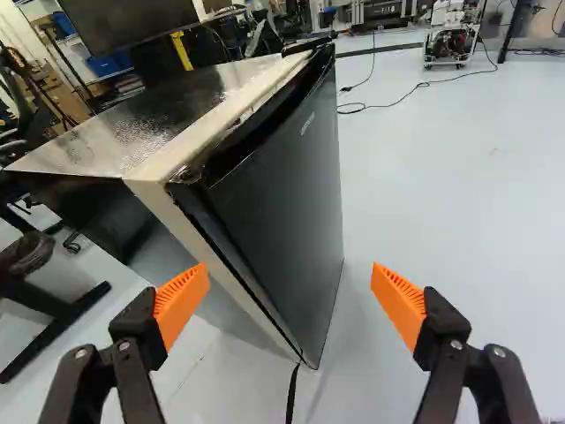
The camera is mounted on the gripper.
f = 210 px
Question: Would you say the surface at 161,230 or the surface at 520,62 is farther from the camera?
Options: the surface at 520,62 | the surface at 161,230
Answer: the surface at 520,62

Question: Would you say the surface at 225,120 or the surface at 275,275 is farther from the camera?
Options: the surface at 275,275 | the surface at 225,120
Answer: the surface at 275,275

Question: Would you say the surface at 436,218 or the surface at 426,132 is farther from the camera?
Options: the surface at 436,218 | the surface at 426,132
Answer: the surface at 426,132

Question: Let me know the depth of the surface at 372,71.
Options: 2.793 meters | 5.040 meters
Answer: 2.793 meters

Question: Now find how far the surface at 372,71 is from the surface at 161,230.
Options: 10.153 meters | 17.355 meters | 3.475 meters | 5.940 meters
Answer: 3.475 meters

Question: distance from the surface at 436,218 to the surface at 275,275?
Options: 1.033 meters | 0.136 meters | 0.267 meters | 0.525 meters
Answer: 1.033 meters

